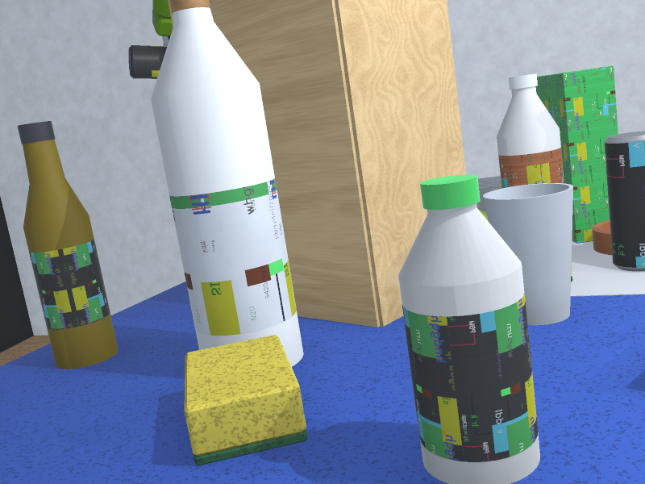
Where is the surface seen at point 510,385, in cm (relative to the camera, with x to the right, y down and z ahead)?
(9.7, 7.4, 35.7)

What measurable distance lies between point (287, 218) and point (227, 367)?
23.3 cm

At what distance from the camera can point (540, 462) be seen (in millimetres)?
380

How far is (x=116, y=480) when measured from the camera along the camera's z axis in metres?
0.432

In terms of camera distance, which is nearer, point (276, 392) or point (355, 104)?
point (276, 392)

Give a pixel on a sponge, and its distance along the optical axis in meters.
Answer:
[242, 400], 0.432 meters

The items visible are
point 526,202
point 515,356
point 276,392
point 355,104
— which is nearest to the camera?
point 515,356

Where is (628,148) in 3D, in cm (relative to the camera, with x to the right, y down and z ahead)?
(29.3, -9.0, 66.5)

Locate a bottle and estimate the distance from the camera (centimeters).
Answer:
(222, 187), 53.3 centimeters

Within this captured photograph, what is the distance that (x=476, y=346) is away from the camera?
0.349 meters

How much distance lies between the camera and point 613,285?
0.661 meters

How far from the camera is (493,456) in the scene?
36.0cm

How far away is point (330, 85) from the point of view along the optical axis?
2.006 feet

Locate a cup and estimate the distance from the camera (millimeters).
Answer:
[538,244], 565 millimeters

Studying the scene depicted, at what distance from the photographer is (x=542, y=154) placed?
748mm

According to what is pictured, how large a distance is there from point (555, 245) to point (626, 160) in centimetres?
16.5

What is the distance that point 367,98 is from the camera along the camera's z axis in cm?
61.8

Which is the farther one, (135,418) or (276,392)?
(135,418)

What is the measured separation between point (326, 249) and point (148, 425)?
0.241 metres

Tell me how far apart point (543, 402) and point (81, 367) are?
0.427 m
